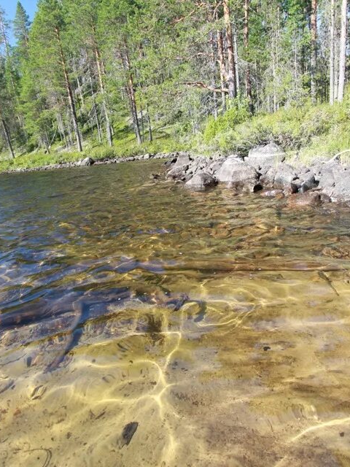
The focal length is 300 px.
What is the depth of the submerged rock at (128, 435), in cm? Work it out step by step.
Edge pixels: (135, 421), (122, 445)
Actual size ≈ 18.3 cm
Size in pixels = √((135 − 122)² + (445 − 421)²) = 27 px
Depth = focal length × actual size / size in pixels = 300 × 18.3 / 27 = 203.3 cm
